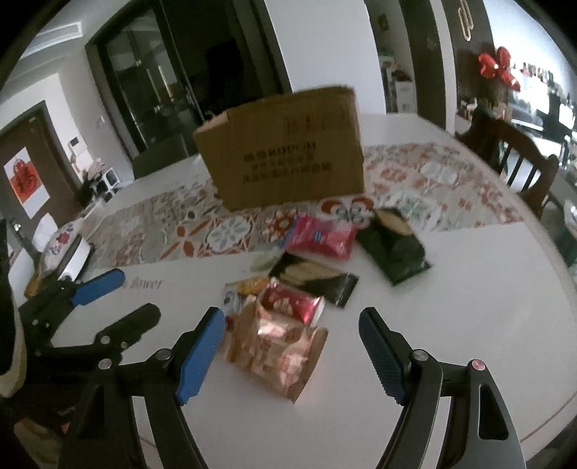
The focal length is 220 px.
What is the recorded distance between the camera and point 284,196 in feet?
1.100

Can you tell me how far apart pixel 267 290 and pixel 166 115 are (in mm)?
1904

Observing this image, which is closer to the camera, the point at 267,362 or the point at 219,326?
the point at 219,326

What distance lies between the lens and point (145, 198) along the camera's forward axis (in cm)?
60.5

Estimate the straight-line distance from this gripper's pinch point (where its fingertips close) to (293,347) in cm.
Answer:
4.6

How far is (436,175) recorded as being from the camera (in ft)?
1.013

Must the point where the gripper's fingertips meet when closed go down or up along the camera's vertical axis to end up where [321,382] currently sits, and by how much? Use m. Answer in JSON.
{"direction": "down", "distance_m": 0.072}

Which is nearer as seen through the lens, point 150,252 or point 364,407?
point 364,407

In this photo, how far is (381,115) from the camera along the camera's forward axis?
23.36 inches

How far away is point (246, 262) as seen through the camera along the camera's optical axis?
274 mm

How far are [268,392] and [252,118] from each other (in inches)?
11.80

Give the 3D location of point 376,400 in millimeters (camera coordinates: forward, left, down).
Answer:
(134, -65, 117)

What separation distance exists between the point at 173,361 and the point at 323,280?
0.550 ft

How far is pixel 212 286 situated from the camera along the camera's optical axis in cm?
26.0

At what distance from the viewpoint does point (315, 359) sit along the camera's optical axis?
0.503 ft

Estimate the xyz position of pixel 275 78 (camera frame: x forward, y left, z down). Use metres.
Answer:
(1.196, 0.114, -1.161)

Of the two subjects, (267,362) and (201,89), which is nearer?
(267,362)

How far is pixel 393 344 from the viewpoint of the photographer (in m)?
0.078

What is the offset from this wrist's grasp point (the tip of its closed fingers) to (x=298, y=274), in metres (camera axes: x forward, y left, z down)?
(0.101, -0.005, -0.010)

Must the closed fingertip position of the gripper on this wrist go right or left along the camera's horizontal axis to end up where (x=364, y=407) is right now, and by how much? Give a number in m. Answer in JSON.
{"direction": "right", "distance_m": 0.054}

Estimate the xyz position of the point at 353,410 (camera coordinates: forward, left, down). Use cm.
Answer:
(13.3, -4.7, 12.5)

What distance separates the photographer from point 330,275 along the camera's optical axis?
22.0 cm

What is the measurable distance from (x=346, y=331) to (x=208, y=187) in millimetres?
445

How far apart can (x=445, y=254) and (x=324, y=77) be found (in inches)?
54.45

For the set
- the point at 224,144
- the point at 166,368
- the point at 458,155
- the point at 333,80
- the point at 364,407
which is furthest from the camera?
the point at 333,80

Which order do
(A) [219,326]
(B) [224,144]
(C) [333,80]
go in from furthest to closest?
(C) [333,80], (B) [224,144], (A) [219,326]

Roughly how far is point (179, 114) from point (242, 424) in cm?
193.1
